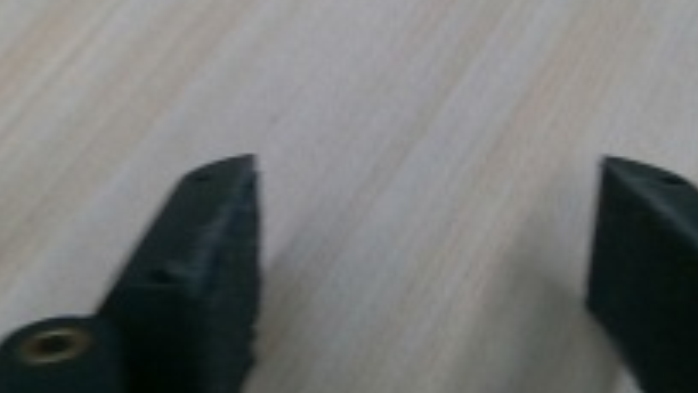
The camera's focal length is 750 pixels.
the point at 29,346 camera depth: 6.5 centimeters
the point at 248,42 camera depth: 13.4 centimeters
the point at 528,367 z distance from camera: 10.9 centimeters
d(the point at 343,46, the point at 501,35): 2.9 centimeters
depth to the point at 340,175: 12.3 centimeters
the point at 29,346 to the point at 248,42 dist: 8.1 centimeters
